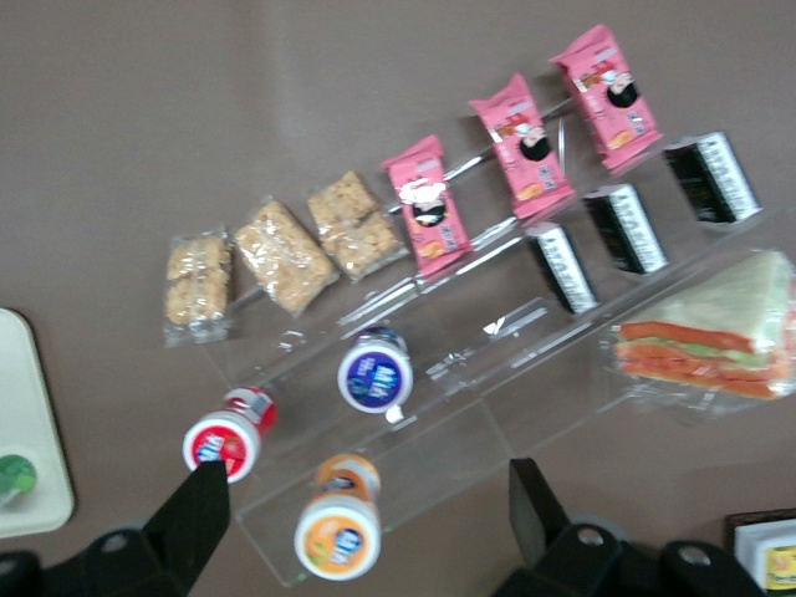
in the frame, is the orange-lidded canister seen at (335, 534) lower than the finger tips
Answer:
Yes.
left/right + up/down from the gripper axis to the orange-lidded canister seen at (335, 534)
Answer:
0.036 meters to the left; 0.122 meters down.
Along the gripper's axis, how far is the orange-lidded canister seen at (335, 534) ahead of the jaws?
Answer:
Around 0.146 meters.
